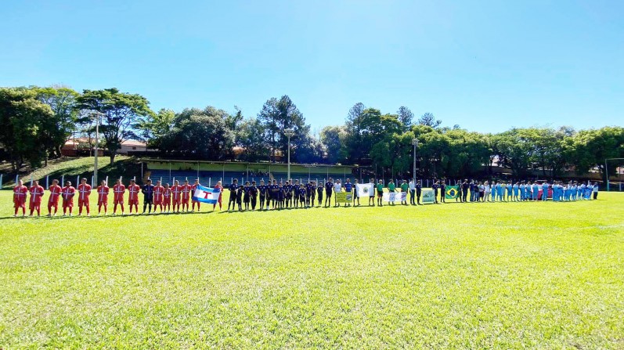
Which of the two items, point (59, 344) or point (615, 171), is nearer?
point (59, 344)

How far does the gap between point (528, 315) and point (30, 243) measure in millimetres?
10805

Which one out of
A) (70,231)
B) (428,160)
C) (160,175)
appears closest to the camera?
(70,231)

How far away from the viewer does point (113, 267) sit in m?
6.18

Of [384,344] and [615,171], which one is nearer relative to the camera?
[384,344]

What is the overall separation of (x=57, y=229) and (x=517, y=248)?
1377 centimetres

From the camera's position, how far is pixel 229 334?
3.84m

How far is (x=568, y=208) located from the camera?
19.2 metres

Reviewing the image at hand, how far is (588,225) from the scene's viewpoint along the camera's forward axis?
492 inches

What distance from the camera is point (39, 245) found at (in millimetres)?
7703

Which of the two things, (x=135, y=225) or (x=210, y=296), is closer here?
(x=210, y=296)

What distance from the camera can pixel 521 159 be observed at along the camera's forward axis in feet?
177

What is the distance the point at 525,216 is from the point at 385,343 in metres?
14.8

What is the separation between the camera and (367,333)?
3920mm

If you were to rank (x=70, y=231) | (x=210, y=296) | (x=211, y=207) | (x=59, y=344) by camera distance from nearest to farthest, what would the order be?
(x=59, y=344) → (x=210, y=296) → (x=70, y=231) → (x=211, y=207)

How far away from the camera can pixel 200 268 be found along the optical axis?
625 cm

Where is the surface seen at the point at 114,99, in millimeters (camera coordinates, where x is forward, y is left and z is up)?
(41688, 26594, 10237)

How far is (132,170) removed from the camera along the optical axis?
42750mm

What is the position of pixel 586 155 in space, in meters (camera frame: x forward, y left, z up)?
(49.62, -44.09, 3.14)

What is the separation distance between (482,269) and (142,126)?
4793 cm

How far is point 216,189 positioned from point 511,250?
13375 mm

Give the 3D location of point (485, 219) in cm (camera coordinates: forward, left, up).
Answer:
(1362, -762, -196)

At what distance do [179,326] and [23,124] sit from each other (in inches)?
1751
